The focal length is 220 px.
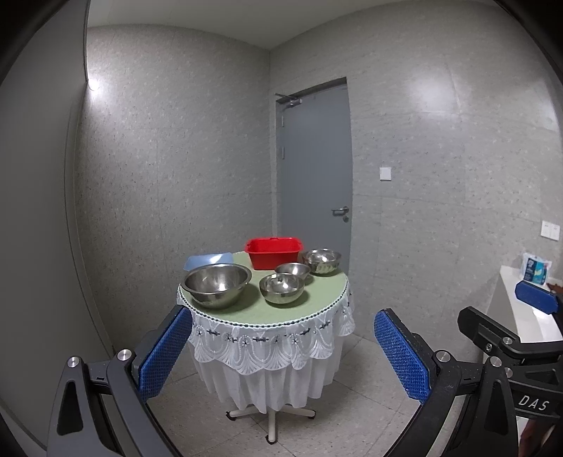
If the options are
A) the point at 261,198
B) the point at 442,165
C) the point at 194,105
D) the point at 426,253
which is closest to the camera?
the point at 442,165

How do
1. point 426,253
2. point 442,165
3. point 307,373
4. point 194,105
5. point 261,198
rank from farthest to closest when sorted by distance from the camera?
point 261,198
point 194,105
point 426,253
point 442,165
point 307,373

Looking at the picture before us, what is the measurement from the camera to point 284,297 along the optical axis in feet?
1.842

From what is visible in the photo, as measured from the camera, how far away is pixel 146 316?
4.935 ft

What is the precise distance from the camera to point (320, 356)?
544 millimetres

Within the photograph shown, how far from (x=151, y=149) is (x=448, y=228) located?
2.156 m

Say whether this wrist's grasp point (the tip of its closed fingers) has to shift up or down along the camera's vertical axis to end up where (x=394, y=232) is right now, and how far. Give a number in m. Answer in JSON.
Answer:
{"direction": "up", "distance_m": 0.102}

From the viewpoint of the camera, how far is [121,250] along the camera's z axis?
4.280ft

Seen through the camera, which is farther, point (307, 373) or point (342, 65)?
point (342, 65)

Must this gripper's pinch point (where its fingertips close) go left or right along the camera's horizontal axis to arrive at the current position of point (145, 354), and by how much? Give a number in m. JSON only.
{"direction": "left", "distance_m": 0.054}

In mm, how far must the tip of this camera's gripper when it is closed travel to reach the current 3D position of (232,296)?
459

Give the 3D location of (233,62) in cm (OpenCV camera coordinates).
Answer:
(-49.6, -182.7, 161.5)

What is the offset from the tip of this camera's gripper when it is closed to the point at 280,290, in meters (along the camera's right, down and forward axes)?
(-0.005, 0.101, 0.473)

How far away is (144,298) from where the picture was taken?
4.858 ft

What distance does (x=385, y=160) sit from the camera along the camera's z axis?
1.330 metres

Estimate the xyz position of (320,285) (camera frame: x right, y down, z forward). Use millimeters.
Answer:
(124, 140, 694)

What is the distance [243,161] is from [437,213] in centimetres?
168.6

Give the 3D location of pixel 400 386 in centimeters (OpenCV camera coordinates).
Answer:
(80.3, 97.3, 107.7)

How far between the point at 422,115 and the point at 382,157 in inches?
17.59

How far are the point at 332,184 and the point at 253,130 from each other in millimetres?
967

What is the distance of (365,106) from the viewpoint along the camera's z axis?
132.7 cm

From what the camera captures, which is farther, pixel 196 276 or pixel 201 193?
pixel 201 193

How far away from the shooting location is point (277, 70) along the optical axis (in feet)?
6.108

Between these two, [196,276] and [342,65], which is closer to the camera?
[196,276]

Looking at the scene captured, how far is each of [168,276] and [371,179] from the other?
5.740ft

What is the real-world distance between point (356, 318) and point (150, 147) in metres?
2.172

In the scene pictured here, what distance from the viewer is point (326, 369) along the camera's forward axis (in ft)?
2.002
